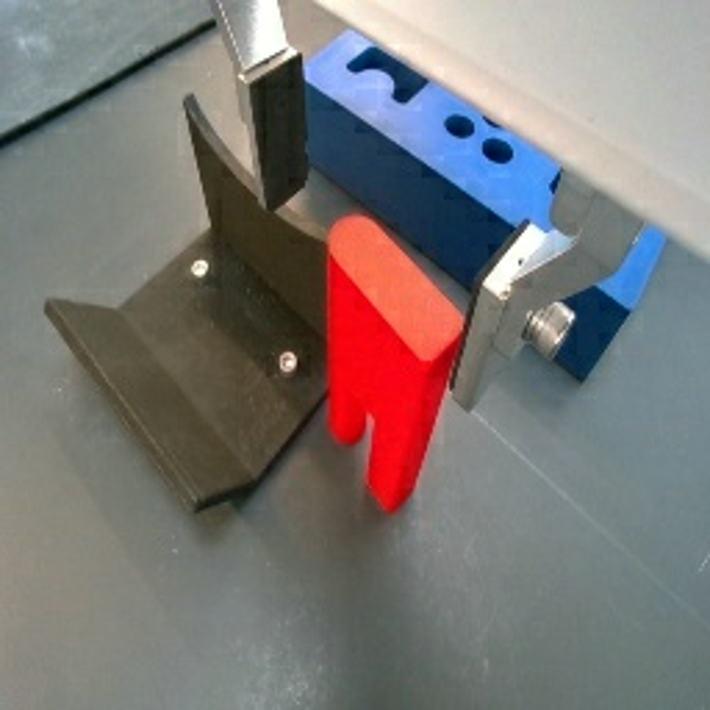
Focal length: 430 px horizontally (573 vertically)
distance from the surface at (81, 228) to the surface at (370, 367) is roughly 23.6 cm
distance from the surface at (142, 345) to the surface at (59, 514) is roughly 7.4 cm
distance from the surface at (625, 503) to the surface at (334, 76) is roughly 25.4 cm
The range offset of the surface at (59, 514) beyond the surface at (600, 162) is 14.1 cm.
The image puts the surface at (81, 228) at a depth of 28.7 cm.
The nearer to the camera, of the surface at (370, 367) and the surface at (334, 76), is the surface at (370, 367).
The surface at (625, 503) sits 21.6 cm from the camera.
